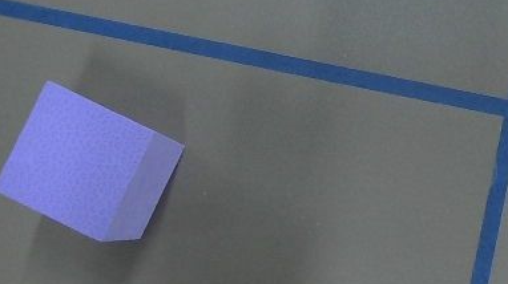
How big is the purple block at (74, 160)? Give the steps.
Real size ≈ 8.0 cm
Edges: (20, 135), (158, 201)
Apparent size = √((158 - 20)² + (201 - 135)²) = 153 px
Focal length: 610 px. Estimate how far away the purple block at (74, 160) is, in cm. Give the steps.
Distance from the camera = focal length · real size / apparent size = 610 · 8.0 / 153 = 31.9 cm
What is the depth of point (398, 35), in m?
0.364
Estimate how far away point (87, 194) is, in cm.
30.3
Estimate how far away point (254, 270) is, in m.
0.359
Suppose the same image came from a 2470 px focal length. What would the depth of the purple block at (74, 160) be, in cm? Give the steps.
Distance from the camera = focal length · real size / apparent size = 2470 · 8.0 / 153 = 129.2 cm
